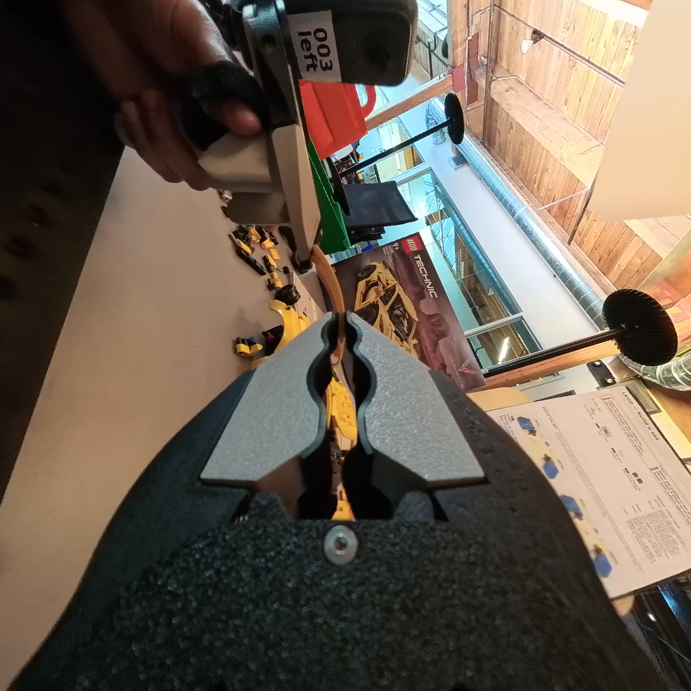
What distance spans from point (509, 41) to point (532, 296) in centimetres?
344.2

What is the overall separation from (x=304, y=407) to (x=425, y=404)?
0.113 ft

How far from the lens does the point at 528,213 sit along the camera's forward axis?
11.544 ft

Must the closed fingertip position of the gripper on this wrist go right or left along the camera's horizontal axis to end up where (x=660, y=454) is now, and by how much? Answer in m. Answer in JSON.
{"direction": "right", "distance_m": 0.576}

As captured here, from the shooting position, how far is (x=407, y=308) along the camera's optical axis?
0.638 metres

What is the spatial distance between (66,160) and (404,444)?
0.214m

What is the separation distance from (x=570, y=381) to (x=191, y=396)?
431.9 cm

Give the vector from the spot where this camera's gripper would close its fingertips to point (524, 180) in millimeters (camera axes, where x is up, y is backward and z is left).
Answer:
(2643, -4518, -2885)

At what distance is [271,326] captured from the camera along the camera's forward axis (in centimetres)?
36.4

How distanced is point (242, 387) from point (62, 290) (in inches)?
4.44

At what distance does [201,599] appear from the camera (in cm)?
4.4

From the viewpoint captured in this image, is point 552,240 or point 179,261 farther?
point 552,240

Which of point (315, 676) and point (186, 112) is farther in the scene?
point (186, 112)

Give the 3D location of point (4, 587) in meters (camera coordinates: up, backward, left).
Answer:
(-0.080, -0.097, 0.114)

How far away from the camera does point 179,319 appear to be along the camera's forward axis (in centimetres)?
21.7

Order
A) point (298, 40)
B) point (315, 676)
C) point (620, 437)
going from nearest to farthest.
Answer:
point (315, 676) < point (298, 40) < point (620, 437)

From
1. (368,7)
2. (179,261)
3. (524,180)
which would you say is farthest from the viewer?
(524,180)

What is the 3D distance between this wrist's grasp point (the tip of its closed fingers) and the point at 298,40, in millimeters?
196

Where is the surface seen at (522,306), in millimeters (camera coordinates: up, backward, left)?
(532, -3983, -2435)

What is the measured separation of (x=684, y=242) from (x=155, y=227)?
9.569 feet

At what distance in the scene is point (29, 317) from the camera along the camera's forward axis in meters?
0.114

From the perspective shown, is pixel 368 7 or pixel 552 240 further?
pixel 552 240

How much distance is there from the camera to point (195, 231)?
0.278 meters

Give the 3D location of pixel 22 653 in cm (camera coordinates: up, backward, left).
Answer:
(-10.1, -9.5, 10.6)

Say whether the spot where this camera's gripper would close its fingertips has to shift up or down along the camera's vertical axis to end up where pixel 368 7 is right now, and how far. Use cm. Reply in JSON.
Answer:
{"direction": "up", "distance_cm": 18.6}

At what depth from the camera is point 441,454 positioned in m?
0.069

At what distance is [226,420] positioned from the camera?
0.256ft
